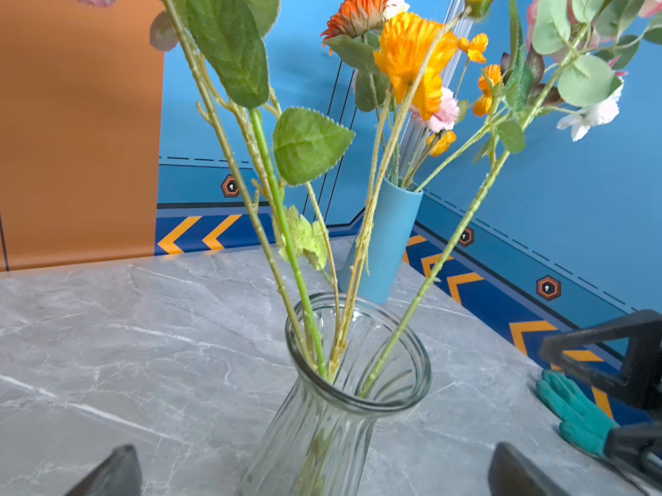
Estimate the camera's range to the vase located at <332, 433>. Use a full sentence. In camera coordinates, the vase located at <332, 433> has a depth of 231 mm.
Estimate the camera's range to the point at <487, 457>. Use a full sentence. In camera coordinates, the point at <487, 457> has a depth of 463 mm.
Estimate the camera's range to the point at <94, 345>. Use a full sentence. In camera coordinates, the point at <94, 345> has a depth of 420 mm.
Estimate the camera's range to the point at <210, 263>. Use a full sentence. In camera coordinates, the point at <210, 263> has a depth of 637 mm.
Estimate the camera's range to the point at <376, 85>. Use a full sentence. In camera coordinates, the point at <376, 85> has a depth of 546 mm.
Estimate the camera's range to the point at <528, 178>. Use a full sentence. In camera coordinates, the point at <528, 178> has a depth of 739 mm.
